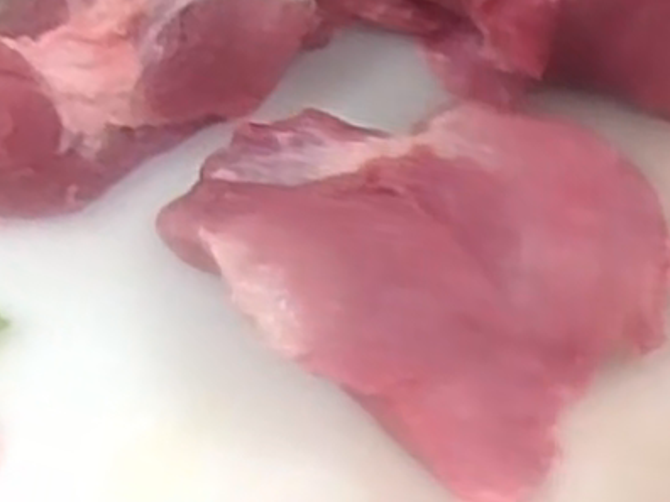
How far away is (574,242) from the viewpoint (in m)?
0.603

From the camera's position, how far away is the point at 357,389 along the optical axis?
58.4 centimetres

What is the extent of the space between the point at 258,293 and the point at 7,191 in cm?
19.9

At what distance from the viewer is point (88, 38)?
28.09 inches

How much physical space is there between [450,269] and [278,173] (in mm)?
124

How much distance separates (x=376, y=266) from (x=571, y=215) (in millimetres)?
103

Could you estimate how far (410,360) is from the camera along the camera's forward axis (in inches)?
22.92

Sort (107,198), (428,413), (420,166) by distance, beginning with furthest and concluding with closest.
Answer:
1. (107,198)
2. (420,166)
3. (428,413)

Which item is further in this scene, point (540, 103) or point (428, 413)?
point (540, 103)

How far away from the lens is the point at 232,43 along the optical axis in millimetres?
720

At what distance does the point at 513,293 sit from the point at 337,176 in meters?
0.120

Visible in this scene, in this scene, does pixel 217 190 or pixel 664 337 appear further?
pixel 217 190

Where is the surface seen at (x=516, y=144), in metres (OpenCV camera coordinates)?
(0.096, -0.057, 0.636)

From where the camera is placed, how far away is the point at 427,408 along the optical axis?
22.78 inches

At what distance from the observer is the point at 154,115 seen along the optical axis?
2.370 feet

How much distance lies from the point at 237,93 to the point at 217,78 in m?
0.016

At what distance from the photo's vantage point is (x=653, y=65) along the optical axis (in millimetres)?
647

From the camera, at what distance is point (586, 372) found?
0.594 metres

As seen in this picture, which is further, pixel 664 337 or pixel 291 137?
pixel 291 137

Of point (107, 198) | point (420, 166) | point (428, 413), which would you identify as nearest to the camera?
point (428, 413)

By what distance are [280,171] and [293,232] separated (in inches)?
2.53

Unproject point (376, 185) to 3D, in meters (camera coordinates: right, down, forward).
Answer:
(0.022, -0.035, 0.645)

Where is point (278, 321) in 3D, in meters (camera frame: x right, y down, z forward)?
(-0.027, 0.034, 0.588)
